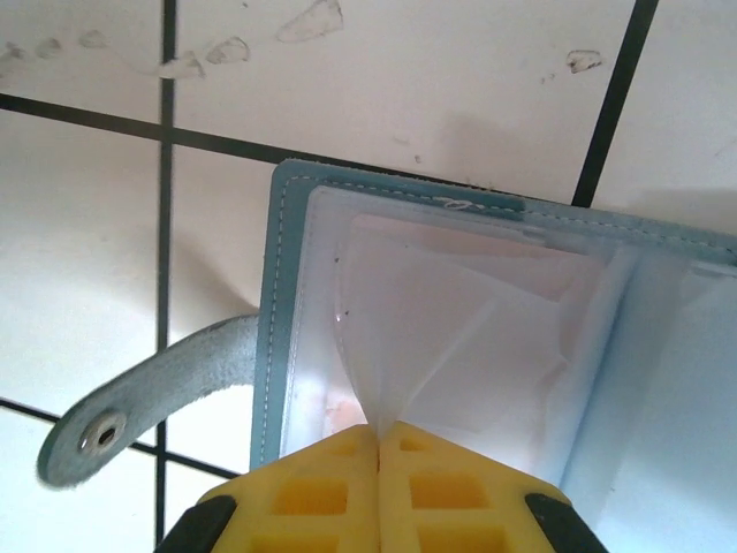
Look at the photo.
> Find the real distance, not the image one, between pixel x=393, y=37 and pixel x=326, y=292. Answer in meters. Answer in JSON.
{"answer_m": 0.058}
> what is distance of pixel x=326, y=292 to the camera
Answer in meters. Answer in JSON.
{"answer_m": 0.109}
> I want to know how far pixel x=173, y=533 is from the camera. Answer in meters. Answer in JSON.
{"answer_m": 0.056}
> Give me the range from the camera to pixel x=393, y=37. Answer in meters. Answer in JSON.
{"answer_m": 0.096}
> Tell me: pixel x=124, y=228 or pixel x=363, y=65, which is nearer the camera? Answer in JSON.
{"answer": "pixel x=363, y=65"}
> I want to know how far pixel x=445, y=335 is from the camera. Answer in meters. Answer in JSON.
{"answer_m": 0.105}
